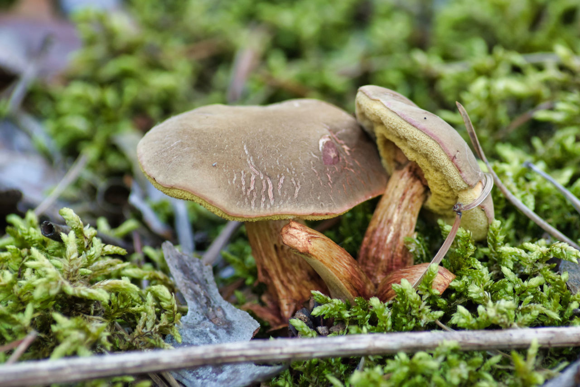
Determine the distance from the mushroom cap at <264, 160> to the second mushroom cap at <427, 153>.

Approximately 34 millimeters.

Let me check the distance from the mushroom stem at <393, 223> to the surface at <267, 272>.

Approximately 33 millimeters.

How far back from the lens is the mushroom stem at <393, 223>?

Approximately 108 millimeters.

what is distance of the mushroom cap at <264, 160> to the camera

Approximately 96 millimeters.

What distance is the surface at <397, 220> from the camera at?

Approximately 109 millimeters.

